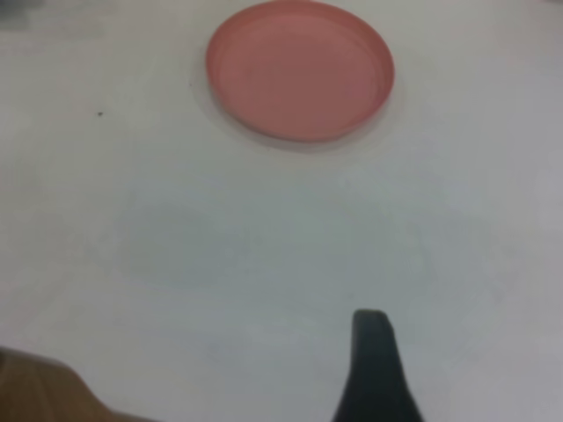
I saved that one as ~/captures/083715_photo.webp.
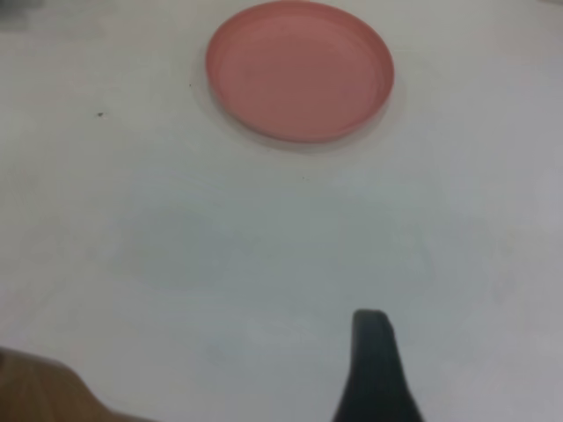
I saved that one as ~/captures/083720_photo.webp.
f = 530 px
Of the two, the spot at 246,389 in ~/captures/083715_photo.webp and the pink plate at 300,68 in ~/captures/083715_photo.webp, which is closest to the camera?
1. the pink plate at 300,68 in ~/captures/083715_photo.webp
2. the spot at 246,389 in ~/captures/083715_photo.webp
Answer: 2. the spot at 246,389 in ~/captures/083715_photo.webp
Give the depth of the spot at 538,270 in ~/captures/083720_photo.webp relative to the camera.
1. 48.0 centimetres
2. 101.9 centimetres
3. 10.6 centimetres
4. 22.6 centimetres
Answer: 1. 48.0 centimetres
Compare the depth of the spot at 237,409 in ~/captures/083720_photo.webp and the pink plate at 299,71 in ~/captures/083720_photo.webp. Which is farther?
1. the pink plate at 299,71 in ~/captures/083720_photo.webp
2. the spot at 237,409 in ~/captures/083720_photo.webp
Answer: 1. the pink plate at 299,71 in ~/captures/083720_photo.webp
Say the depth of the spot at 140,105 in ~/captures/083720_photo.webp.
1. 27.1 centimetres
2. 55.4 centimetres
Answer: 2. 55.4 centimetres
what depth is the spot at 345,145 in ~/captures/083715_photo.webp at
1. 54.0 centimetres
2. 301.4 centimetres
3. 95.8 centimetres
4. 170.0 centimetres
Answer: 1. 54.0 centimetres
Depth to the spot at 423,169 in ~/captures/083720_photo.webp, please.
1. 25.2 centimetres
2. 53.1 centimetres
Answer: 2. 53.1 centimetres
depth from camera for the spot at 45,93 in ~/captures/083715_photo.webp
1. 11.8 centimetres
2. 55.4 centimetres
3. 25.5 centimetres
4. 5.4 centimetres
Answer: 2. 55.4 centimetres
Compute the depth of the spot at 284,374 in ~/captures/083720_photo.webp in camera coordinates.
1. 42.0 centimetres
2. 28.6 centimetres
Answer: 1. 42.0 centimetres
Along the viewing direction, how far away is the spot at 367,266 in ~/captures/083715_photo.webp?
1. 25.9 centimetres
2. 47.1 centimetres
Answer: 2. 47.1 centimetres
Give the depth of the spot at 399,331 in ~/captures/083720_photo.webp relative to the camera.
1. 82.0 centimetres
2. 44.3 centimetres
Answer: 2. 44.3 centimetres
